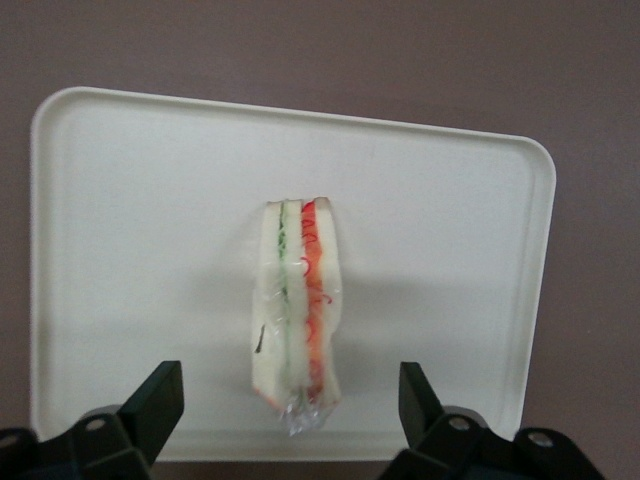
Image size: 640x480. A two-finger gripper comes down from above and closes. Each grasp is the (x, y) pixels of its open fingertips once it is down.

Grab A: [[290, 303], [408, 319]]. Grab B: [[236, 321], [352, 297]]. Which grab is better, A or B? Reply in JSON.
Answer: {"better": "B", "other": "finger_hits_object"}

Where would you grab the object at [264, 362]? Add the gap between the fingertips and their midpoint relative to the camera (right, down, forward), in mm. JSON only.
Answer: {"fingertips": [[236, 314], [352, 310]], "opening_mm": 77, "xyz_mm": [-18, 45, 259]}

